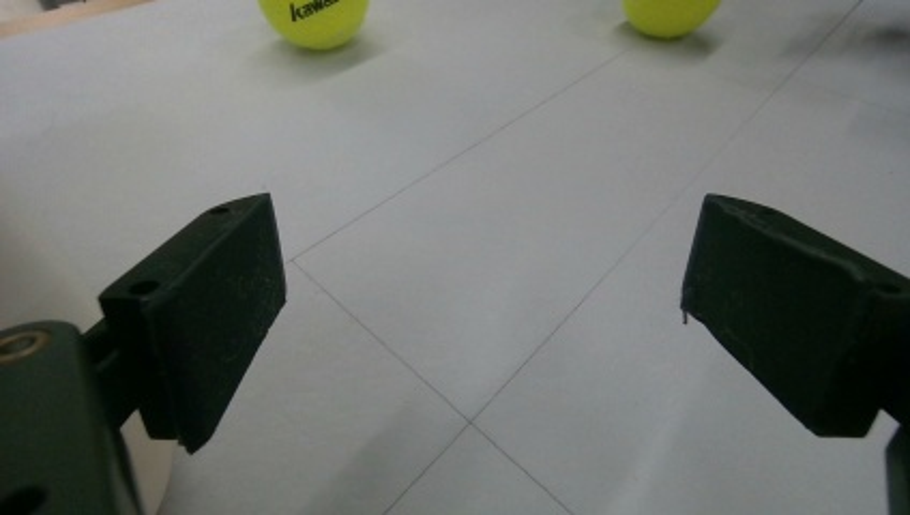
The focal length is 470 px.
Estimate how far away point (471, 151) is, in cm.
23.1
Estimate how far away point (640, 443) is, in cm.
13.4
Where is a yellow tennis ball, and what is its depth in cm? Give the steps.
Pixel: (316, 24)
Opposite edges: (271, 24), (361, 24)
Size in the image = 361 - 271 = 90 px
True size ≈ 5.3 cm
Distance from the camera = focal length · true size / size in the image = 470 · 5.3 / 90 = 27.7 cm
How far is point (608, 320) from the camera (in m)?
0.16
